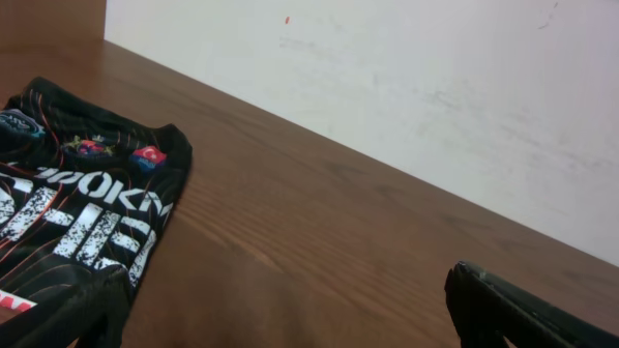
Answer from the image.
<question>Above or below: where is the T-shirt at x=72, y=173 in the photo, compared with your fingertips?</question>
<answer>The T-shirt at x=72, y=173 appears above the fingertips in the photo.</answer>
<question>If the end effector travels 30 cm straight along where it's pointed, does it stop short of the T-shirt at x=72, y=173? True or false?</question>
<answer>false</answer>
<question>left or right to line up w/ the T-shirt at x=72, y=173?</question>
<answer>Left, no doubt.</answer>
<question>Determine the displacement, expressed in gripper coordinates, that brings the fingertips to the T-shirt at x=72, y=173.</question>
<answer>Shift 19.1 cm to the left, 6.7 cm down and 18.9 cm forward.</answer>
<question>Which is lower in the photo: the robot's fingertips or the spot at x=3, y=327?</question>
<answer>The spot at x=3, y=327 is lower in the photo.</answer>
